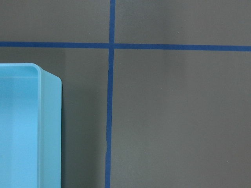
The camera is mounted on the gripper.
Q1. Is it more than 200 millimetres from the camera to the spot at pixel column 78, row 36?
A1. Yep

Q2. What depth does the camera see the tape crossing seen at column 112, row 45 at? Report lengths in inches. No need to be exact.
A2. About 14 inches.

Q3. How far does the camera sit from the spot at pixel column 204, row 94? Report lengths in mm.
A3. 359 millimetres, roughly.

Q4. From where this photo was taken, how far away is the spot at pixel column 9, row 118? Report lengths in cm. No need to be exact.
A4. It's 36 centimetres away.

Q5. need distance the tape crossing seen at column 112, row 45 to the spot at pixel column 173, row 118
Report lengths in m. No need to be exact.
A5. The distance is about 0.19 metres.

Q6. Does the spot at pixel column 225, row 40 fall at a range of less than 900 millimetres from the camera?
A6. Yep

